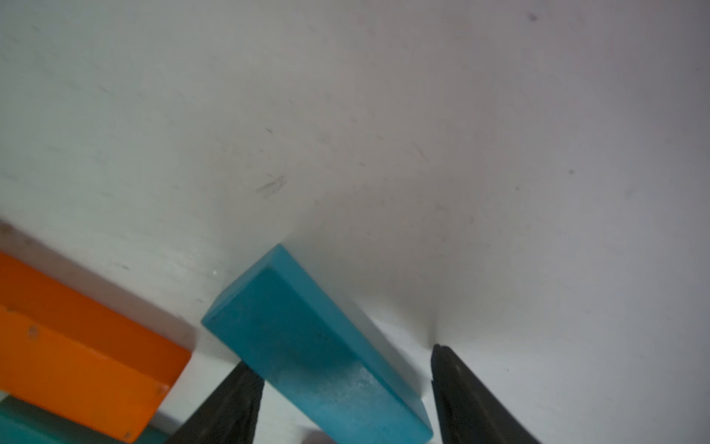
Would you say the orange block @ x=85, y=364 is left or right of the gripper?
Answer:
From the hand's current position, the orange block @ x=85, y=364 is to the left.
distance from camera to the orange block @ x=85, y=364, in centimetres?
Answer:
Along the camera's viewing axis, the orange block @ x=85, y=364 is 7.6 centimetres out.
